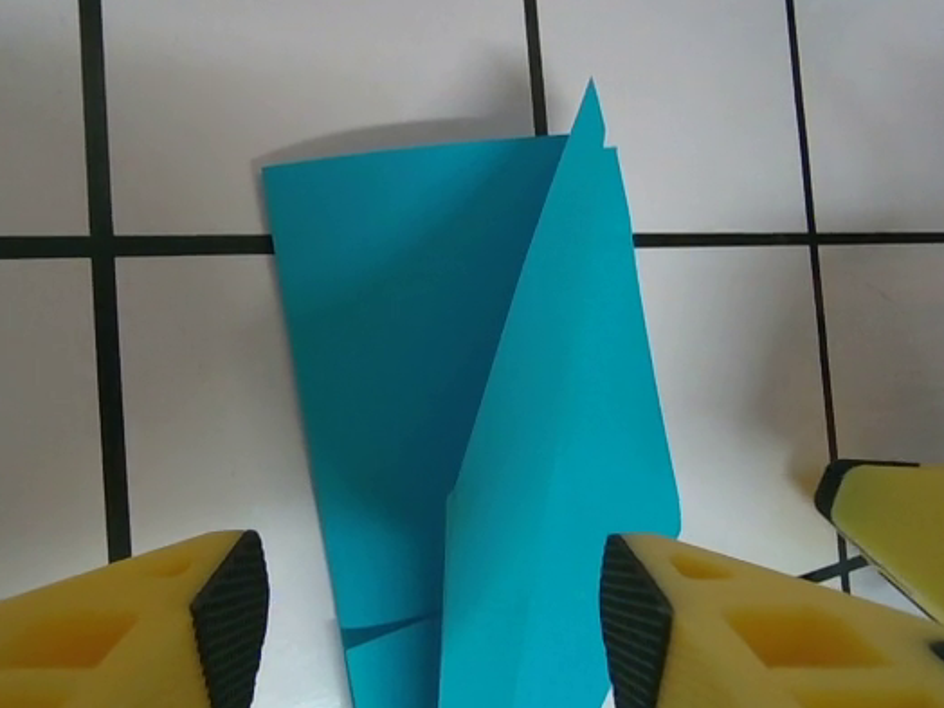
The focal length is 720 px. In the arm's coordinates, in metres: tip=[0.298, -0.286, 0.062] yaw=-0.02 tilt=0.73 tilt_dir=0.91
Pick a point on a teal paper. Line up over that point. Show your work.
Teal paper: pixel (460, 290)
Spot straight below the gripper: (302, 501)
Error right in the image ~ 0.035 m
Error up in the image ~ 0.044 m
Image right, in the arm's axes = (cos(yaw), sin(yaw)) = (cos(-0.02), sin(-0.02)) = (1.000, -0.020)
Image up, in the arm's axes = (-sin(yaw), cos(yaw)) = (0.020, 1.000)
Move = error right * image right + error up * image up = 0.035 * (1.000, -0.020) + 0.044 * (0.020, 1.000) = (0.036, 0.043) m
Target = tip + move = (0.298, -0.286) + (0.036, 0.043) = (0.334, -0.243) m
Length of the move = sqrt(0.036**2 + 0.043**2) = 0.056 m
Lined up to begin with (within 0.02 m)? 0.056 >= 0.02, so no
